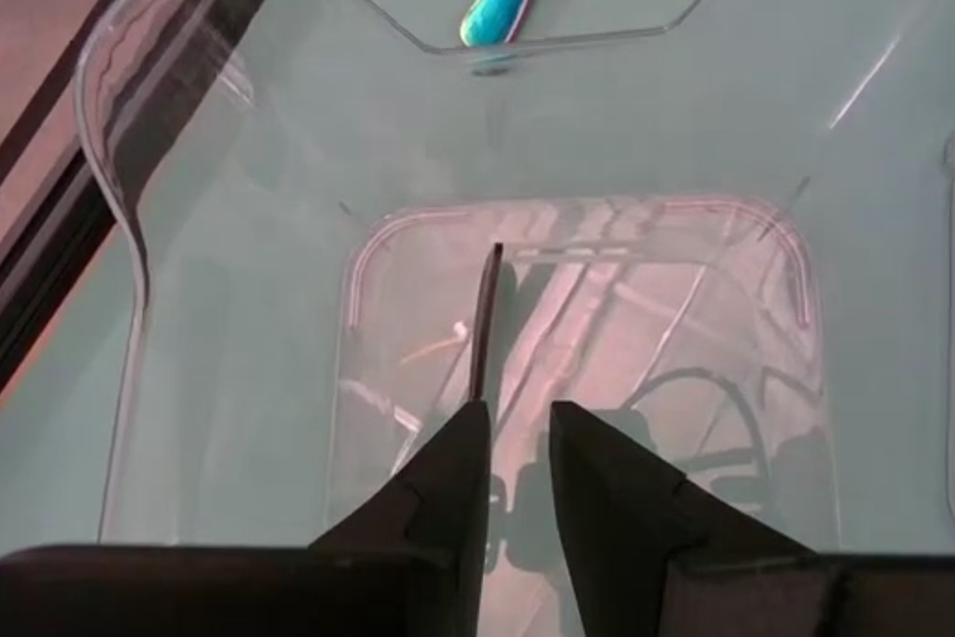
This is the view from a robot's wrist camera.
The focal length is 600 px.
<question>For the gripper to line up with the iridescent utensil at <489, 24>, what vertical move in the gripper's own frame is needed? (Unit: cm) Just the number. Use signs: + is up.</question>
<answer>+8.2</answer>
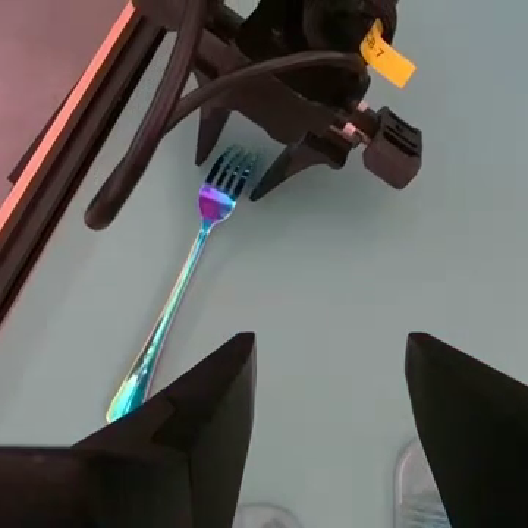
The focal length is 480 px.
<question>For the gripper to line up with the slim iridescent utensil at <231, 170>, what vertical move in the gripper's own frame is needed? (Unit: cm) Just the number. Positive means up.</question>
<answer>+0.7</answer>
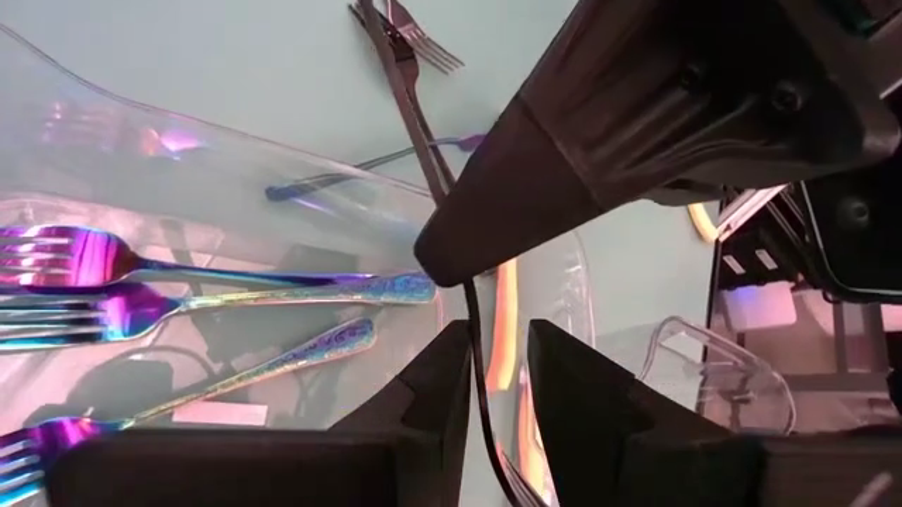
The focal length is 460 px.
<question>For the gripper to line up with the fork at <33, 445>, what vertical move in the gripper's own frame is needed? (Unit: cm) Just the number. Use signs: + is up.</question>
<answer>-6.8</answer>
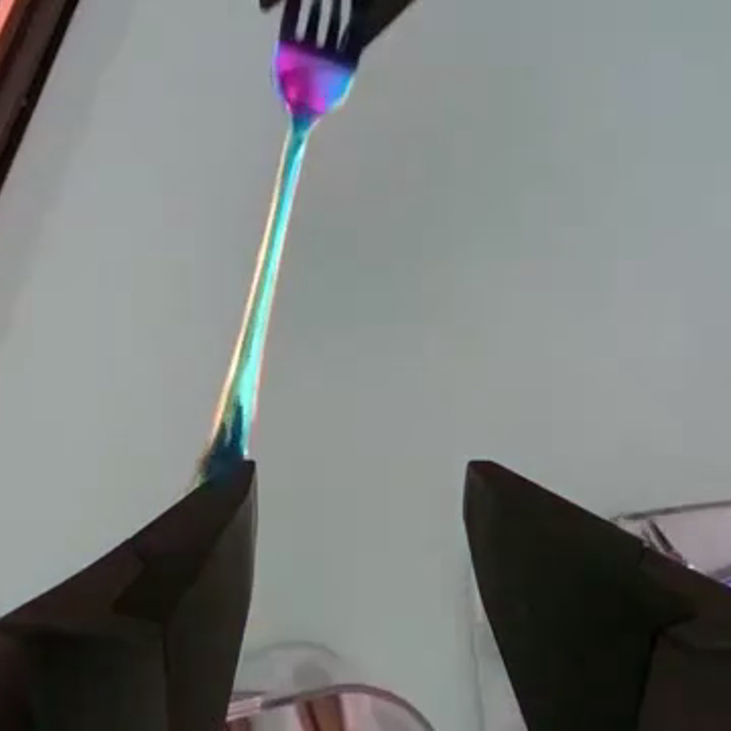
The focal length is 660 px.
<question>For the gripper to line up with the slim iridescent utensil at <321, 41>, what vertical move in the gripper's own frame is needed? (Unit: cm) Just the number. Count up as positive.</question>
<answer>+8.1</answer>
